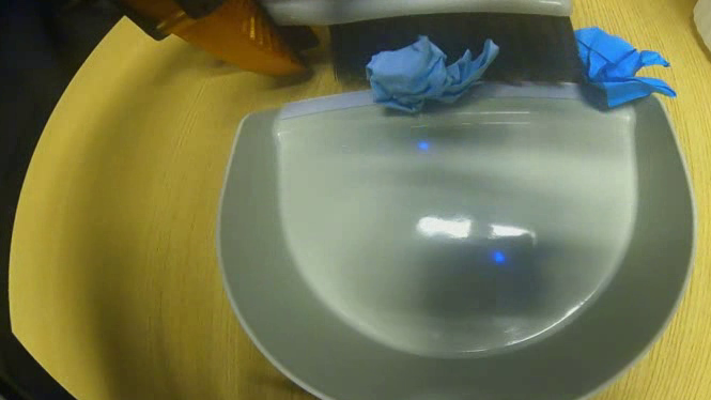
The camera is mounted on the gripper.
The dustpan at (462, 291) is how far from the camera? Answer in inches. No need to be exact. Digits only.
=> 5
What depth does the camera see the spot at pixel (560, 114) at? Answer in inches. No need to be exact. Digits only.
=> 5
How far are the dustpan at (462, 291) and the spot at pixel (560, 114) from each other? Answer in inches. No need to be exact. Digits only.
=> 4
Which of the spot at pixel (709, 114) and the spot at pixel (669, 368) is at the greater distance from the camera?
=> spot at pixel (709, 114)
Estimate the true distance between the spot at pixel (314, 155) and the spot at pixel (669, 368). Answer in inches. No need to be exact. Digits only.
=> 8
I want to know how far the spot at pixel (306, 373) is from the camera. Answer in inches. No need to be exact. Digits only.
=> 4
